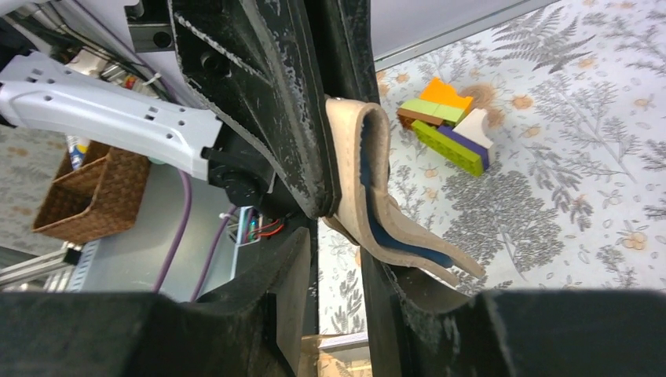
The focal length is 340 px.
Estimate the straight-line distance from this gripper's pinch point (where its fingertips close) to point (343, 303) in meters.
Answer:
0.241

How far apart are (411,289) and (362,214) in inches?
0.83

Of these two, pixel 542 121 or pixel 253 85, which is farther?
pixel 542 121

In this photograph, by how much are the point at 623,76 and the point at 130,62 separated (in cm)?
72.4

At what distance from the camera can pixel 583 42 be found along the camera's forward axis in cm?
40.1

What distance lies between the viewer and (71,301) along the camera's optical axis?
0.033 m

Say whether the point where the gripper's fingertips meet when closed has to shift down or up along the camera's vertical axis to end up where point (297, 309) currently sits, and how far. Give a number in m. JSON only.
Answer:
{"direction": "down", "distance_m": 0.018}

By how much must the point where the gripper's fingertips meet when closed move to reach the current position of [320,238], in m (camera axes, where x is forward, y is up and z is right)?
(0.275, -0.039, -0.019)

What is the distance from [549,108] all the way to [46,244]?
7.171ft

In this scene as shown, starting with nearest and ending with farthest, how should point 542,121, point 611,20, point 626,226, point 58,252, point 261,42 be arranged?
point 261,42 → point 626,226 → point 542,121 → point 611,20 → point 58,252

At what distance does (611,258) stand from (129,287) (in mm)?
619

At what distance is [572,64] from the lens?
393 millimetres

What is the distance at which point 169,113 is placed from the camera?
0.345m

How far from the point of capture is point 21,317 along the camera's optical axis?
32mm

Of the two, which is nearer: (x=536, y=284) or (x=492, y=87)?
(x=536, y=284)

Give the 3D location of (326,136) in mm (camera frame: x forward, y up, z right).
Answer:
(84, 14, -2)

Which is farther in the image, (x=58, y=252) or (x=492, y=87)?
(x=58, y=252)

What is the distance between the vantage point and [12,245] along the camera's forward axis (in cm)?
158.8

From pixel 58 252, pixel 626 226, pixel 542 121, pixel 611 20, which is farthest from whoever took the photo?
pixel 58 252

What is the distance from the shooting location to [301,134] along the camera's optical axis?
0.083 metres

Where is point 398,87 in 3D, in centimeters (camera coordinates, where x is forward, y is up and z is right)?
(49.7, 15.4, 9.1)

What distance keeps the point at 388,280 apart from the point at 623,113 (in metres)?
0.389

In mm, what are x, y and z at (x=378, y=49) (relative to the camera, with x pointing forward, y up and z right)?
(617, 260, 78)

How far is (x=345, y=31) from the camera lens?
87mm

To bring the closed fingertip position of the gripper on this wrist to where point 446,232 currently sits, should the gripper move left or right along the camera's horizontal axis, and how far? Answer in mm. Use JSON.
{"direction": "right", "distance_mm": 117}

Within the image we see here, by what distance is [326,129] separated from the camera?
3.31 inches

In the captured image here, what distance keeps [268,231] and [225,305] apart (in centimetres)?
39.5
